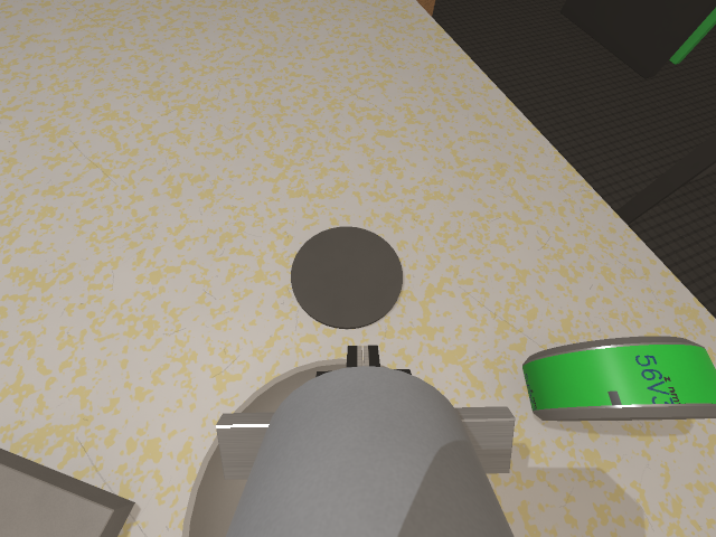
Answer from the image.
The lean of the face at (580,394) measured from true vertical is 32 deg.
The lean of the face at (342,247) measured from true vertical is 90 deg.
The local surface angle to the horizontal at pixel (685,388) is 4 deg.
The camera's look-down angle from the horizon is 63 deg.
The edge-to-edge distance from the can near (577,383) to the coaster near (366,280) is 9.0 centimeters.
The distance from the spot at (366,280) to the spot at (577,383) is 14.2 centimeters.
